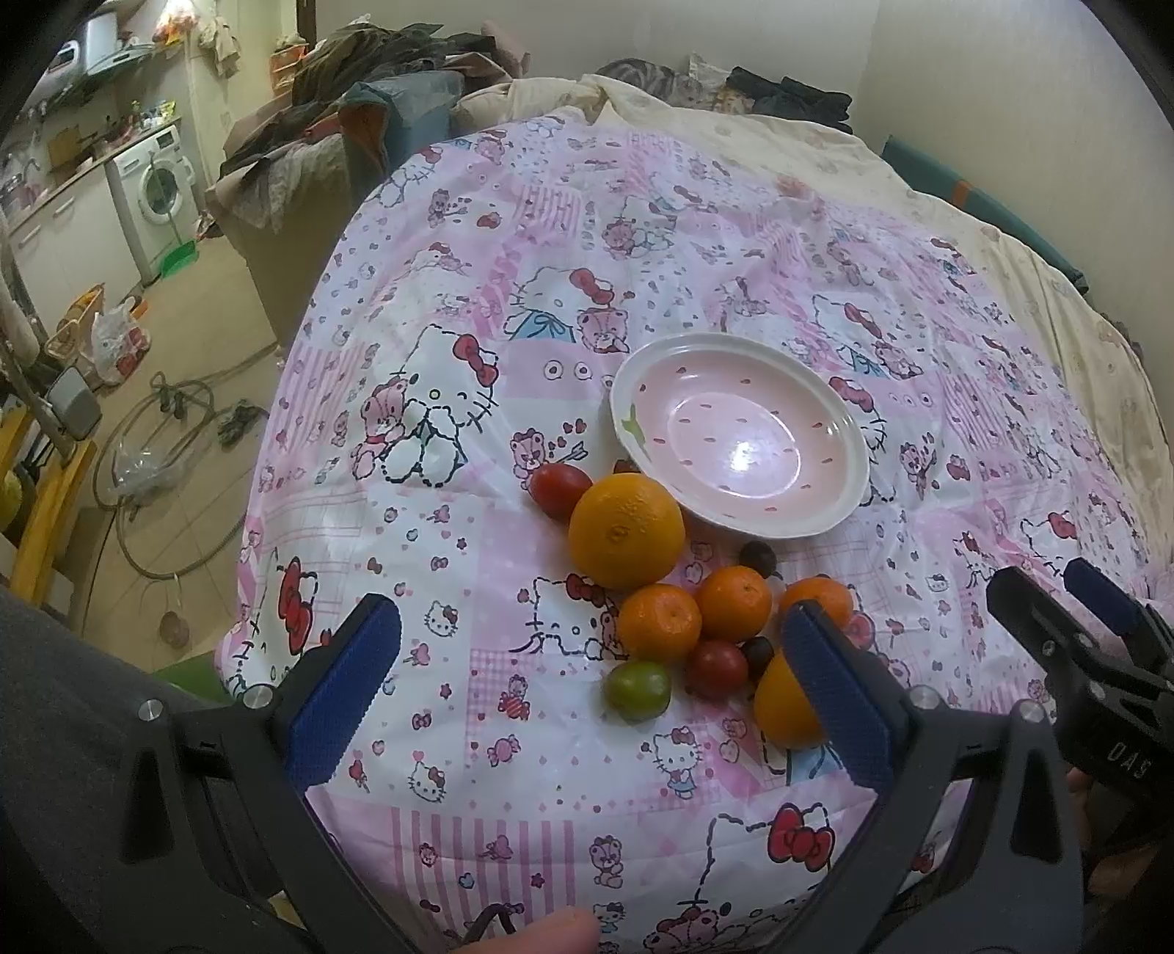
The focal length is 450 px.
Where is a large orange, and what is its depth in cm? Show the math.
Location: (625, 534)
Endpoints: (599, 583), (655, 481)
Span in pixels = √((655 − 599)² + (583 − 481)²) = 116 px
Actual span ≈ 6.0 cm
Depth = focal length × actual span / span in pixels = 450 × 6.0 / 116 = 23.3 cm
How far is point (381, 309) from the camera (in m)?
0.36
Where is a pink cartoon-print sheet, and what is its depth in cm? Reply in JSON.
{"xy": [483, 299], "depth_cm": 36.1}
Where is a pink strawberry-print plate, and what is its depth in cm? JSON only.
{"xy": [723, 419], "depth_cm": 34.1}
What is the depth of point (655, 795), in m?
0.17
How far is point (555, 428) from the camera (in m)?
0.30
